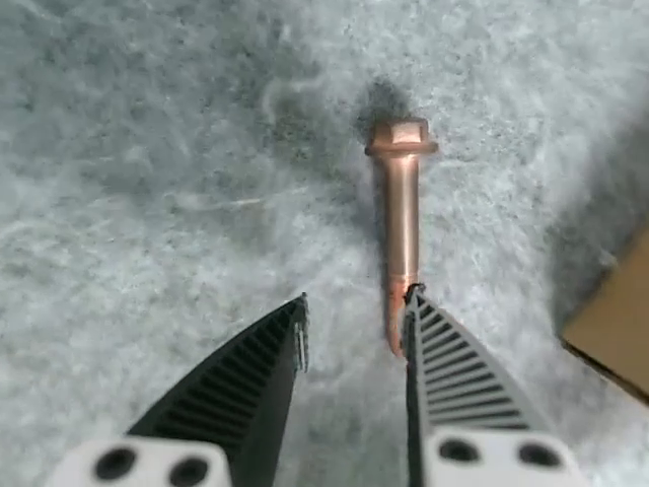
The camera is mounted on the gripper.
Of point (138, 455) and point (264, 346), point (138, 455) is higher.
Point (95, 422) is 0 inches above the table.
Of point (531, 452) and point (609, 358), point (609, 358) is lower.
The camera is 5 inches above the table.
